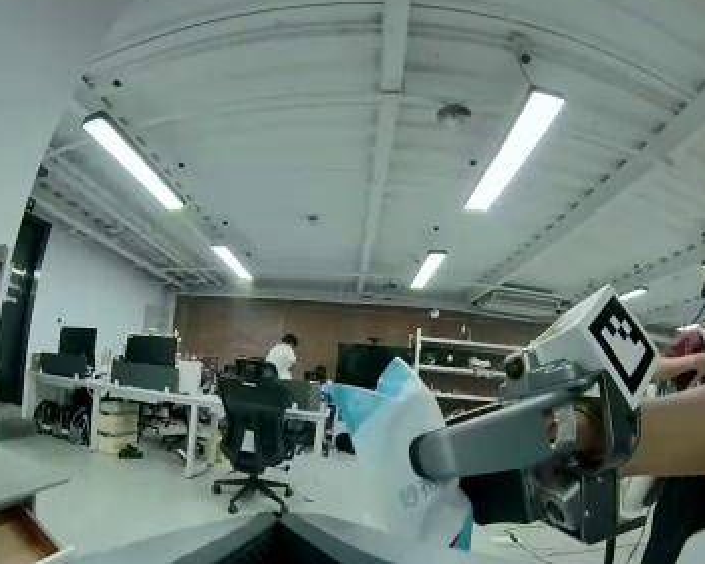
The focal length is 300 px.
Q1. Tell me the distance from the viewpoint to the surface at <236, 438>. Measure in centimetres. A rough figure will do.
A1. 183 centimetres.

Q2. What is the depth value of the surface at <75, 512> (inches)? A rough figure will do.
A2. 38 inches.

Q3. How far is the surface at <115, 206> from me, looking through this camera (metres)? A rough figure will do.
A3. 2.83 metres.

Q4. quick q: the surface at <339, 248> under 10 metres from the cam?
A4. Yes.

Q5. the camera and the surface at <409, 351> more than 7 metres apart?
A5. No.

